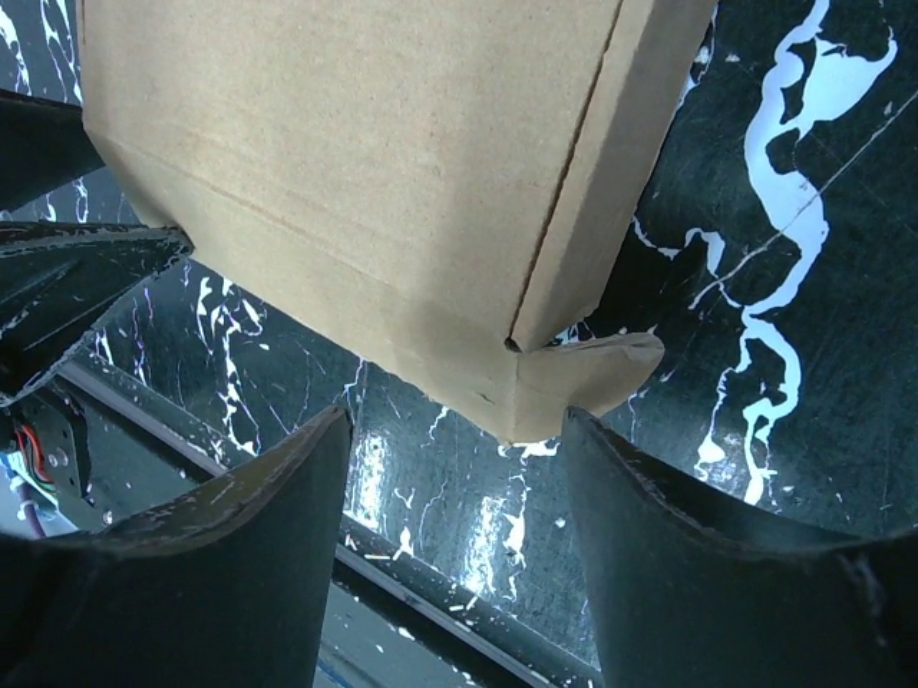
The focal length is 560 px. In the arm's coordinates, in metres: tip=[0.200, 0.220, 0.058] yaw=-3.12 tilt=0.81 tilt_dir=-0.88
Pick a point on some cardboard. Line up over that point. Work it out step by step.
Cardboard: pixel (416, 172)
Spot straight below the gripper: (470, 416)
Offset right in the image ≈ -0.005 m
Offset up in the image ≈ 0.064 m
Image right, in the arm's axes = (cos(yaw), sin(yaw)) = (cos(-3.12), sin(-3.12)) = (-1.000, -0.022)
Image up, in the arm's axes = (-sin(yaw), cos(yaw)) = (0.022, -1.000)
Move = offset right · image right + offset up · image up = -0.005 · (-1.000, -0.022) + 0.064 · (0.022, -1.000) = (0.006, -0.064) m
Target = tip + move = (0.200, 0.220) + (0.006, -0.064) = (0.206, 0.156) m
Length of the move = √(0.006² + (-0.064)²) = 0.064 m
Lined up before the move (within 0.02 m)? 0.064 ≥ 0.02, so no
